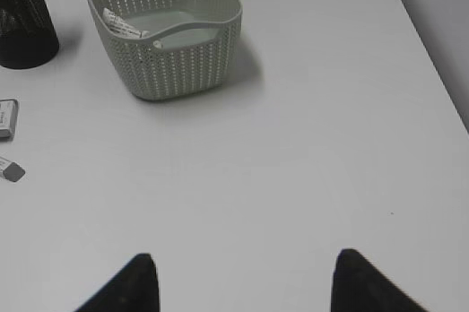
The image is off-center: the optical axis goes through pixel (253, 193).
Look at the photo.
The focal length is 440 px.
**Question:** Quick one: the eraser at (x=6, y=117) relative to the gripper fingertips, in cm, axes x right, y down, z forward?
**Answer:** [-25.5, -10.4, 34.0]

